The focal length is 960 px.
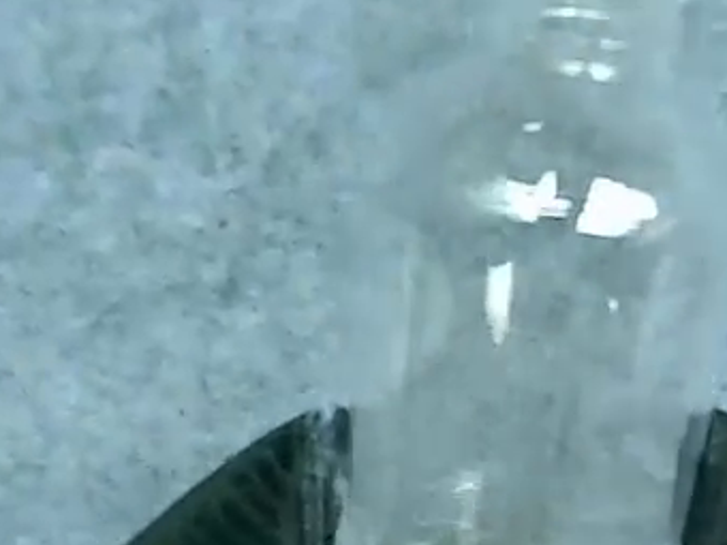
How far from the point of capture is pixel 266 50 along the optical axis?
117mm

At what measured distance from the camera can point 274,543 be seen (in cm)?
10.1

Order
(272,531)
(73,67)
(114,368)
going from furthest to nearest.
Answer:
1. (114,368)
2. (73,67)
3. (272,531)

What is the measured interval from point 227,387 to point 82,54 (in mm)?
50

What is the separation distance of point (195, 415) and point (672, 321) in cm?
7.0

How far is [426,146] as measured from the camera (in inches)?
4.59

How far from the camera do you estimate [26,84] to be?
0.410ft

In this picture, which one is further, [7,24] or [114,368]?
[114,368]

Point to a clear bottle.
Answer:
(578, 204)

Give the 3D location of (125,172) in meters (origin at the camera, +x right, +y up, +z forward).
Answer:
(-0.031, 0.013, 0.128)

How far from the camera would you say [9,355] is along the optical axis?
0.14 meters

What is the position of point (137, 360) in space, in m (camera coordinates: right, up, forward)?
(-0.032, -0.012, 0.142)

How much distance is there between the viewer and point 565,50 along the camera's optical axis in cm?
10.8

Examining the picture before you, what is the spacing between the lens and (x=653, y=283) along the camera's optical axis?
114 mm

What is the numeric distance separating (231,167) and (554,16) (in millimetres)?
45

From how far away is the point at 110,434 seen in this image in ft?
0.49

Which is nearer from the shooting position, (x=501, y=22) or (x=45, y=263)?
(x=501, y=22)

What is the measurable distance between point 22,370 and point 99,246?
25 millimetres
